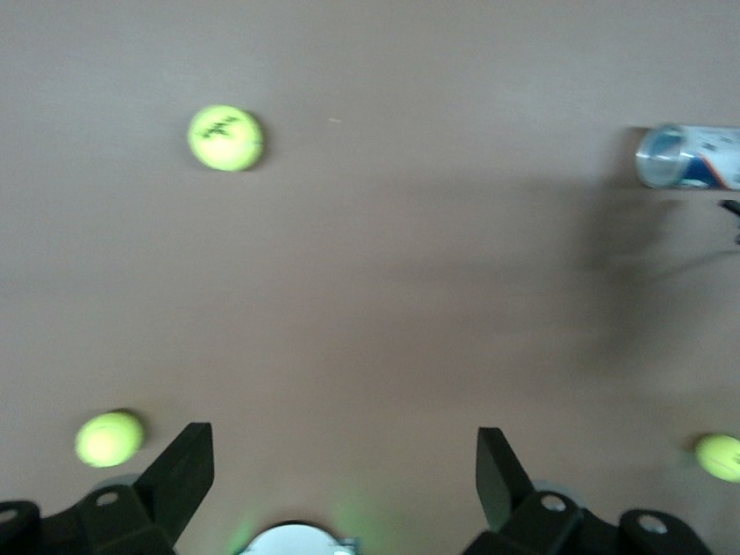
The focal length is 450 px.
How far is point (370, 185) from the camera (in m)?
0.55
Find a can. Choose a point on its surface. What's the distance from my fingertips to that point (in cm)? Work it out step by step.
Where the fingertips would meet: pixel (345, 451), depth ≈ 16.4 cm
Can: pixel (679, 156), depth ≈ 51.9 cm
Forward = object depth - fingertip depth = 51.9 - 16.4 = 35.5 cm
Right of the fingertips ≈ 36.8 cm
Down from the fingertips ≈ -20.9 cm
Total distance = √(forward² + right² + down²) = √(35.5² + 36.8² + (-20.9)²) = 55.2 cm
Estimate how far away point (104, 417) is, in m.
0.58
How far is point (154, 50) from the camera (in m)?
0.48
